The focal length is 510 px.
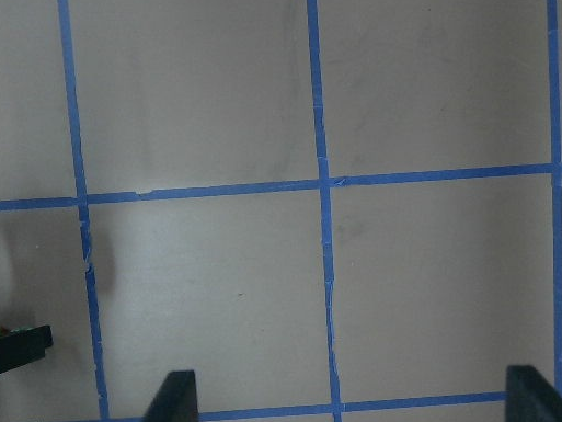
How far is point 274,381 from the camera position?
1.768ft

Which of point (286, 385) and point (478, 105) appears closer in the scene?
point (478, 105)

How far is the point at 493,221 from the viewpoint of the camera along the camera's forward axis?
0.509 m

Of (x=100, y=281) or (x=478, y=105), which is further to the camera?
(x=100, y=281)

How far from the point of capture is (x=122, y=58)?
50.2cm

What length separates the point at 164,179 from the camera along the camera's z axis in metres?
0.516

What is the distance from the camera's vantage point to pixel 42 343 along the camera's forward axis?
49.8 centimetres

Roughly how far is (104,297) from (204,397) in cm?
14.7

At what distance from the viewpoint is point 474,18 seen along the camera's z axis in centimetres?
48.3

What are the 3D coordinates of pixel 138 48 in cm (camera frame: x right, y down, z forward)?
(-13.9, -15.8, 50.0)

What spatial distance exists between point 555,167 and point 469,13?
176mm

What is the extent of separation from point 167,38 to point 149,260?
0.221 m

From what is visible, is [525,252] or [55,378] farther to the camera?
[55,378]

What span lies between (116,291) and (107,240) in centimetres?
5.3

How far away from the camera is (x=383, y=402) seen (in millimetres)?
537

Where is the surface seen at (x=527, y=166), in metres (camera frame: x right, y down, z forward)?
(0.249, -0.045, 0.499)

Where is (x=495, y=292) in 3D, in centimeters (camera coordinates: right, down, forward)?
(22.2, 8.4, 51.8)

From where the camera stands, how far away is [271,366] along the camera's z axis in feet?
1.761

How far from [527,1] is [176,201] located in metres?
0.398

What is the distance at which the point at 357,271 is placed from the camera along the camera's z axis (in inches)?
20.49

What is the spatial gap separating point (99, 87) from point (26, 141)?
0.298 feet
